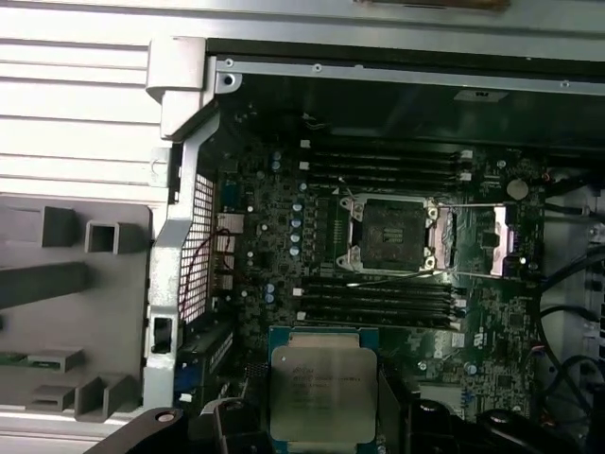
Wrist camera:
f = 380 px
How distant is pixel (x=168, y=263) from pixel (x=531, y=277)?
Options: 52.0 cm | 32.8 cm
32.8 cm

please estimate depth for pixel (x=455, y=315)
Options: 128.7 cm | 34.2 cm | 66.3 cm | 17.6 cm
34.2 cm

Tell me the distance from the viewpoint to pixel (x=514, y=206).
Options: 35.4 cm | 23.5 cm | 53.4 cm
35.4 cm

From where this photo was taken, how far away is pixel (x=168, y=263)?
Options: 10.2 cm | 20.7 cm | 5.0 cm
20.7 cm

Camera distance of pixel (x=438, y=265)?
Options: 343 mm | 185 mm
343 mm

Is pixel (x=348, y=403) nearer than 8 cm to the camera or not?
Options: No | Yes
No

